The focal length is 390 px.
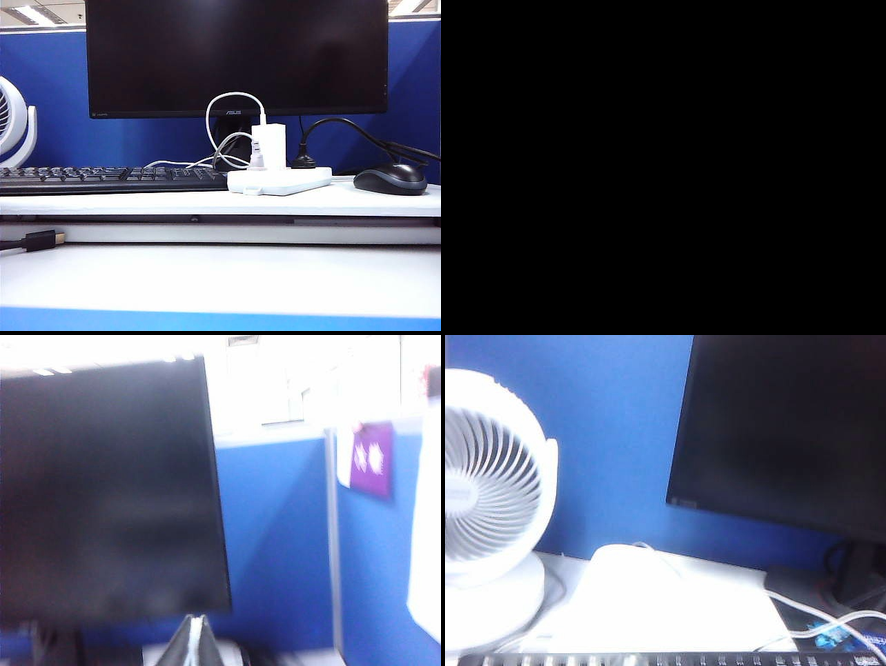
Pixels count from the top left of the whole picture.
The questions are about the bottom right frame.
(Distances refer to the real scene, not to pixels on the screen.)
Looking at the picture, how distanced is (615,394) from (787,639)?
1.271 ft

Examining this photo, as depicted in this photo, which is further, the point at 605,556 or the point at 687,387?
the point at 605,556

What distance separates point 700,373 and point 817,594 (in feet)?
1.182

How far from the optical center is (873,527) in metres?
0.483

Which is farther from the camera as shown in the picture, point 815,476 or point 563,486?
point 563,486

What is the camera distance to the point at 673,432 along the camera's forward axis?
1.829ft

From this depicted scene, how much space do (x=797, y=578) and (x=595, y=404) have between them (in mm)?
398

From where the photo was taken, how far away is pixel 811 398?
0.426 metres

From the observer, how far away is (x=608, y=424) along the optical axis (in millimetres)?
556

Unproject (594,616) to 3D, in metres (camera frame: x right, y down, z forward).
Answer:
(-0.083, 0.135, 0.450)

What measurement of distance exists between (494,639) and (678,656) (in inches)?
7.40

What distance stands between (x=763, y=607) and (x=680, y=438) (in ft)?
0.871

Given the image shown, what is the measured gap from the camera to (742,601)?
54.2 centimetres

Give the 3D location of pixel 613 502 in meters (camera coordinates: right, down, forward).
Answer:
(-0.081, 0.004, 0.607)

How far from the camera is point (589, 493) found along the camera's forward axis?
0.601 m

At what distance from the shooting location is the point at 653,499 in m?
0.601

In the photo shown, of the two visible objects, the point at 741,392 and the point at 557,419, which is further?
the point at 557,419

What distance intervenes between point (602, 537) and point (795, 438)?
1.118ft

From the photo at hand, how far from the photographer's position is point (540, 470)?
426 millimetres

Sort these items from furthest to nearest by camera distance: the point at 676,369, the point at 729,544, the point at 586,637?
the point at 729,544 → the point at 676,369 → the point at 586,637

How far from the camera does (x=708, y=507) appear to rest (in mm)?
483

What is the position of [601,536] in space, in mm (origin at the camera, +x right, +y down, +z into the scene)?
(-105, 59, 632)

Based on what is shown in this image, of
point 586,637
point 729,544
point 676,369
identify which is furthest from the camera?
point 729,544
